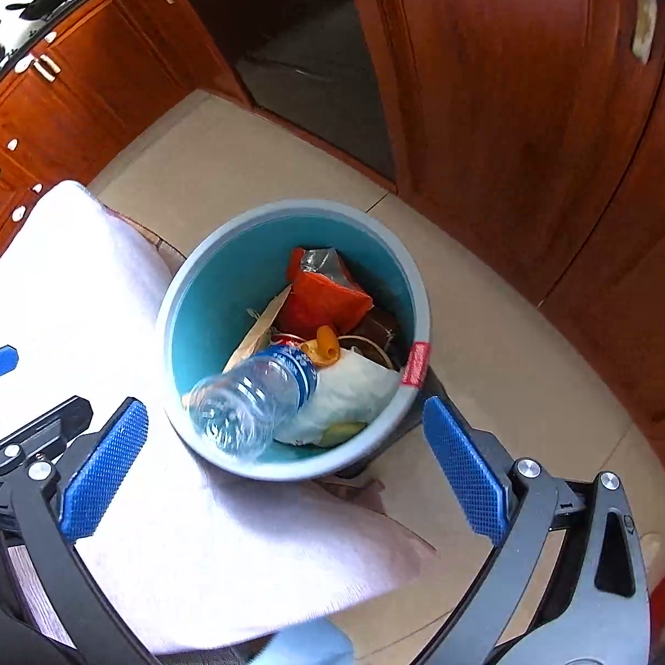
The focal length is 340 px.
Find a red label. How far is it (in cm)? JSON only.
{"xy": [417, 363], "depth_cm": 21.3}
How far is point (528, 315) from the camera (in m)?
0.547
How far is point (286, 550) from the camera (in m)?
0.226
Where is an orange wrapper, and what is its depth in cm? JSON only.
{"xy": [324, 302], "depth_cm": 34.7}
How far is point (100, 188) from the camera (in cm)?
126.7
